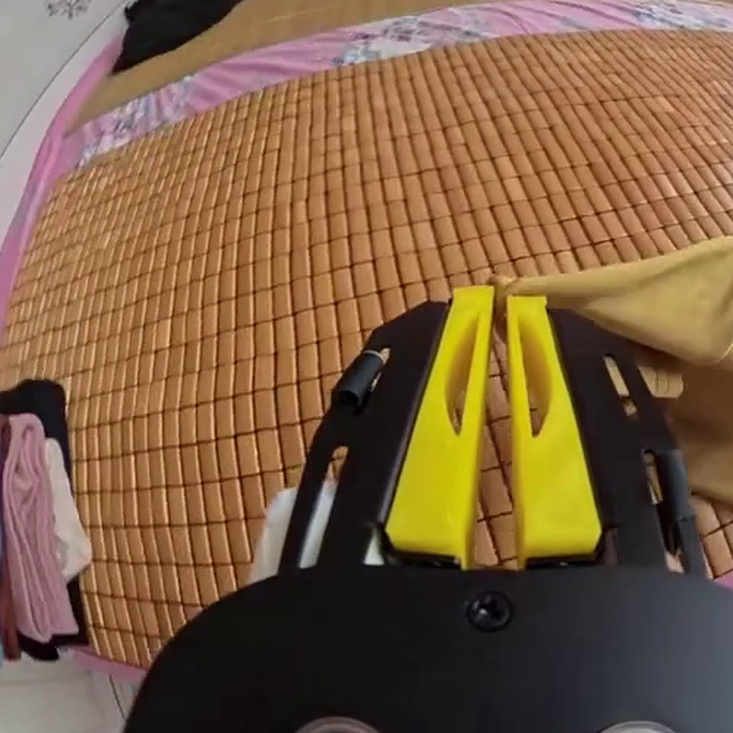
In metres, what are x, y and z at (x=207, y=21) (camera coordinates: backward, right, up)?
(-0.842, -0.509, 0.852)

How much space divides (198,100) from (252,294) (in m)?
0.507

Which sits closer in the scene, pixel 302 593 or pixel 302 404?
pixel 302 593

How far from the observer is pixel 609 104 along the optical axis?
42.2 centimetres

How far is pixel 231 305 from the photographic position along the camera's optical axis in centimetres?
46.3

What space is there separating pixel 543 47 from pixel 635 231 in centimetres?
41.3

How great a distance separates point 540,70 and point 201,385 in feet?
2.071

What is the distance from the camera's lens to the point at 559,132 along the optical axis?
1.398 ft

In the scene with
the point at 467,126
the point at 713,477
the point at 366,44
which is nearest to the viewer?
the point at 713,477

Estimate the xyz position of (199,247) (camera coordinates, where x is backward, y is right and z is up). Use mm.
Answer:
(-509, -220, 139)

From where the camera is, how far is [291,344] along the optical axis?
424 mm

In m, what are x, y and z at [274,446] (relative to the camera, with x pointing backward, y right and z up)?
(-0.391, -0.087, -0.075)

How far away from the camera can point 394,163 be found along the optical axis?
0.476m

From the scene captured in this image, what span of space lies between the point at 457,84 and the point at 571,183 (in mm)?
263

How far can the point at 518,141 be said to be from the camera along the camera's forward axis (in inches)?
17.24

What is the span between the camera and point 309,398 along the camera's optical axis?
0.396m

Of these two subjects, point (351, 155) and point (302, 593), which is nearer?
point (302, 593)

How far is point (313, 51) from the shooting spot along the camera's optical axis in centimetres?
64.2

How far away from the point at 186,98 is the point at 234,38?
0.233 meters

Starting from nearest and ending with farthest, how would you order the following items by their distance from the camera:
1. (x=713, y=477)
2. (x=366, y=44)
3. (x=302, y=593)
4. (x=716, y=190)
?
(x=302, y=593)
(x=713, y=477)
(x=716, y=190)
(x=366, y=44)

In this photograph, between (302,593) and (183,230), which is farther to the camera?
(183,230)

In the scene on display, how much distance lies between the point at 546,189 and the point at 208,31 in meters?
1.006

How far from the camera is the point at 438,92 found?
0.510 meters
